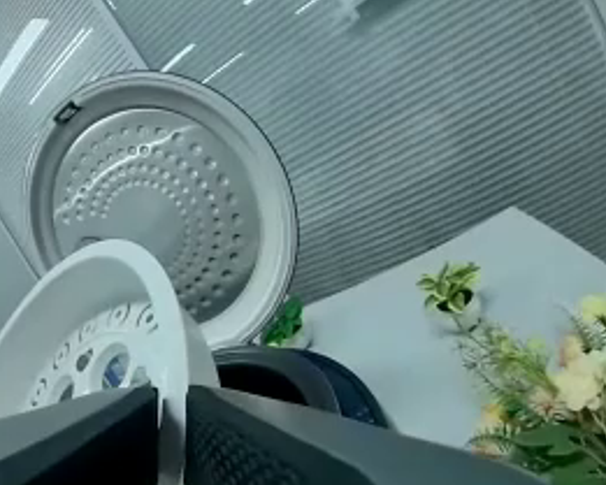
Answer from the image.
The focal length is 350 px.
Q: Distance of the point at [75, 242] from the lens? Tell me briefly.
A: The point at [75, 242] sits 29.4 cm from the camera.
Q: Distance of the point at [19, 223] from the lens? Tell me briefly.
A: The point at [19, 223] sits 122.2 cm from the camera.
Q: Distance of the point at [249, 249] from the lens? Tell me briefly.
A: The point at [249, 249] sits 29.0 cm from the camera.
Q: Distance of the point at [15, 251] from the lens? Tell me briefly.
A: The point at [15, 251] sits 129.6 cm from the camera.
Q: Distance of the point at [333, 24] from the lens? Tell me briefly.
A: The point at [333, 24] sits 79.7 cm from the camera.
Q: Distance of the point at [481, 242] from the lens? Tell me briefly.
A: The point at [481, 242] sits 66.6 cm from the camera.
